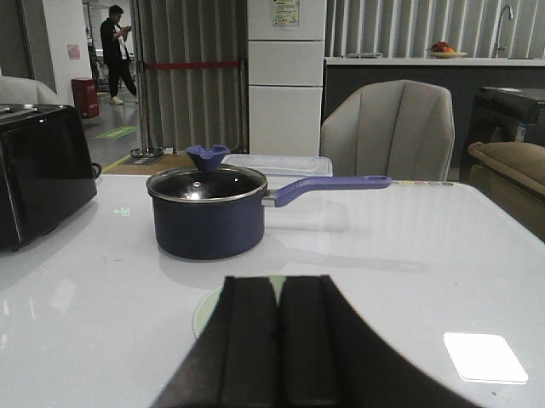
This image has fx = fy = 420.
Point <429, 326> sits 17 inches from the camera.
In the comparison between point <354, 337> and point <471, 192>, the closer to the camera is point <354, 337>.
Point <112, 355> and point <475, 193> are 29 inches apart.
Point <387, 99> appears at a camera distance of 63 inches.
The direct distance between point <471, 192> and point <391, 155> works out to 31 inches.
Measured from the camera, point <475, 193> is 33 inches away.
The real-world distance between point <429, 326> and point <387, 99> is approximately 51 inches.
